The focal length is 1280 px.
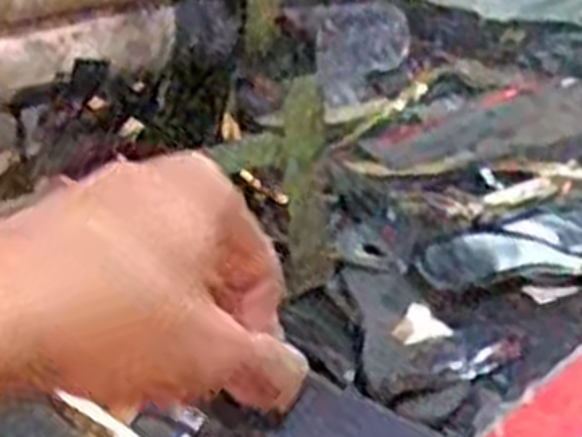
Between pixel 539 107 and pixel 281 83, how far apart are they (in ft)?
1.784

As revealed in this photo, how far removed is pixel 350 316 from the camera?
1.210 meters

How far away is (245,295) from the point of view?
418mm

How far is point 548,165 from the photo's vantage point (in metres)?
1.515

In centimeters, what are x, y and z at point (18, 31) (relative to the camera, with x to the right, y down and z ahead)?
(-22.5, -15.4, 105.2)

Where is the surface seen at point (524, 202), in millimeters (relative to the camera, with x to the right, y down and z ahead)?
(250, -16, 1417)

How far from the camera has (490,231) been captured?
1.325 m

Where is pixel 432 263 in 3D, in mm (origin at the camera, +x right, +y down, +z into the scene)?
(138, 45, 1274)

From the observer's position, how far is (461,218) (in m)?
1.357

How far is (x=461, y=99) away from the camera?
1635 millimetres

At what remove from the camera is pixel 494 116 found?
5.295 feet

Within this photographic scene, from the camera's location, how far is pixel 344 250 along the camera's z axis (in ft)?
4.192

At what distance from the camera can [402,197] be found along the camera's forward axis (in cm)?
137.8
